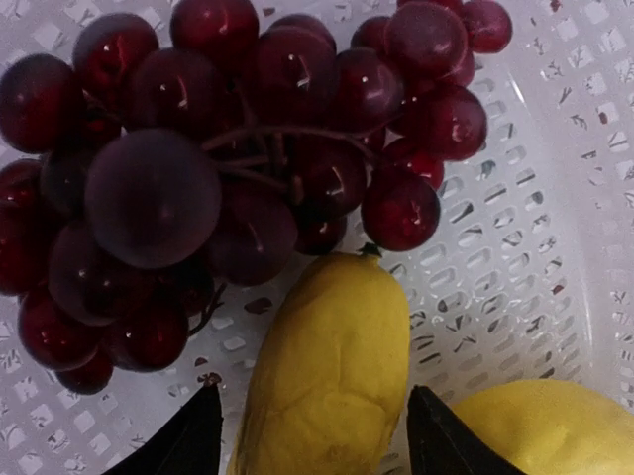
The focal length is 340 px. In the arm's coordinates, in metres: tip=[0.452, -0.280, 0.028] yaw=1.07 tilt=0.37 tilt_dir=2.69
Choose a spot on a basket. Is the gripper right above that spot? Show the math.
Basket: pixel (520, 286)
Going straight down, the gripper lands at: (315, 403)
Error right in the picture ≈ 0.083 m
Error up in the picture ≈ 0.028 m
Picture right, in the arm's axes = (cos(yaw), sin(yaw)) = (cos(1.07), sin(1.07)) = (0.480, 0.877)
Picture up, in the arm's axes = (-sin(yaw), cos(yaw)) = (-0.877, 0.480)
Move = error right × picture right + error up × picture up = 0.083 × (0.480, 0.877) + 0.028 × (-0.877, 0.480) = (0.015, 0.086) m
Goal = tip + move = (0.452, -0.280) + (0.015, 0.086) = (0.467, -0.194) m
Length of the move = √(0.015² + 0.086²) = 0.087 m
Lined up (within 0.02 m)? 0.087 ≥ 0.02, so no
